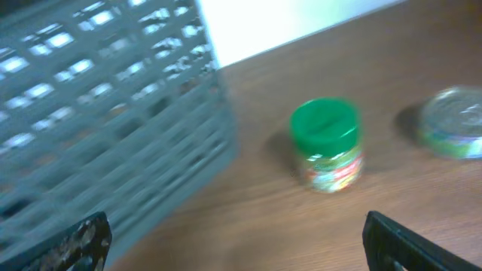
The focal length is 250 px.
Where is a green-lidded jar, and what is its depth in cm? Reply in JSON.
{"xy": [325, 119], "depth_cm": 23.9}
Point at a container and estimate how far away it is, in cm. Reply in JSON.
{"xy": [450, 115], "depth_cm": 25.3}
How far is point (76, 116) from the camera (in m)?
0.201
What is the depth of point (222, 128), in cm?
32.4
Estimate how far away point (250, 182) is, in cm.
32.2
